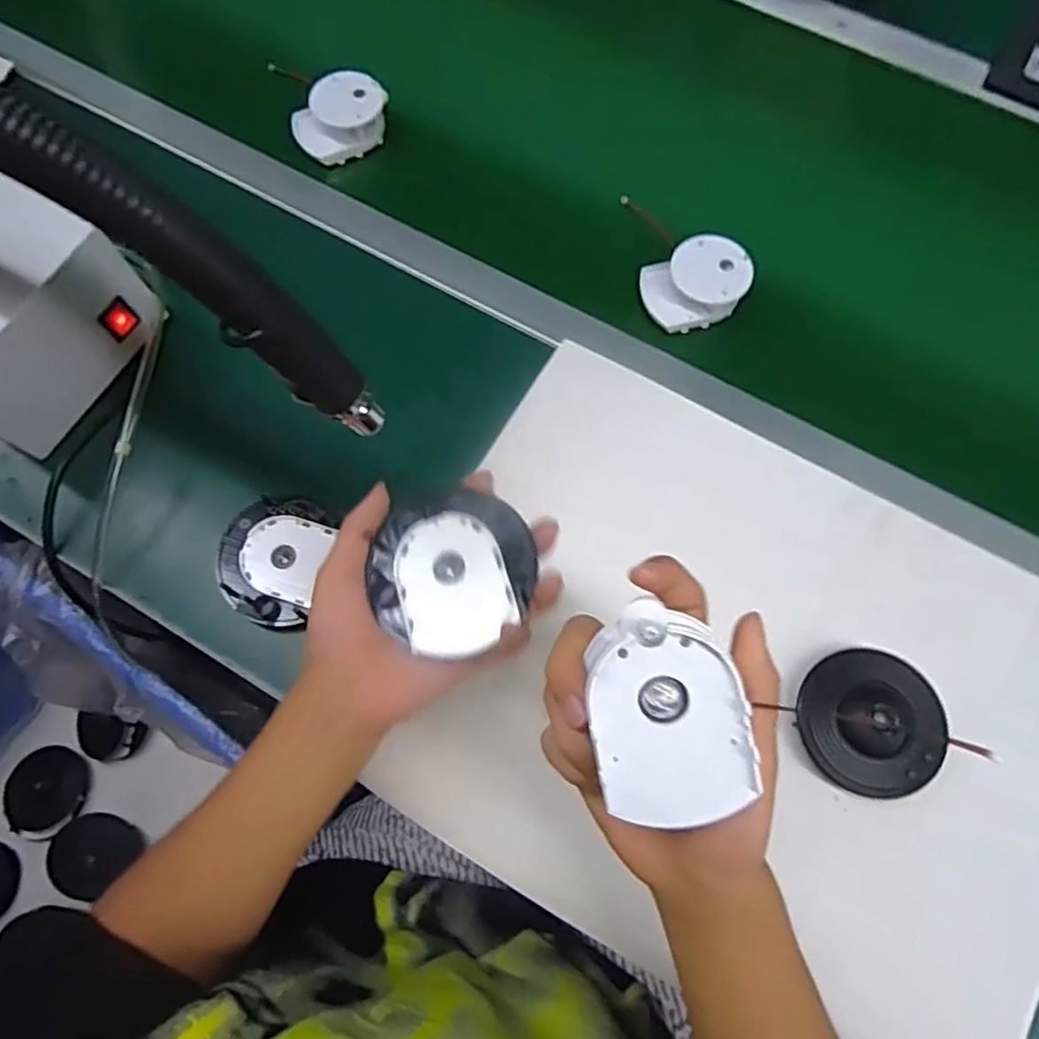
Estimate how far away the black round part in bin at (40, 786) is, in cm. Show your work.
Opposite edges: (46, 746), (46, 838)
Actual span ≈ 11.2 cm
Span in pixels = 838 − 746 = 92 px
Focal length ≈ 670 px
Depth = focal length × actual span ÷ span in pixels = 670 × 11.2 ÷ 92 = 81.6 cm
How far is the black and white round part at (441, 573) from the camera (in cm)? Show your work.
Opposite edges: (364, 573), (539, 573)
Actual span ≈ 9.7 cm
Span in pixels = 539 − 364 = 175 px
Depth = focal length × actual span ÷ span in pixels = 670 × 9.7 ÷ 175 = 37.1 cm
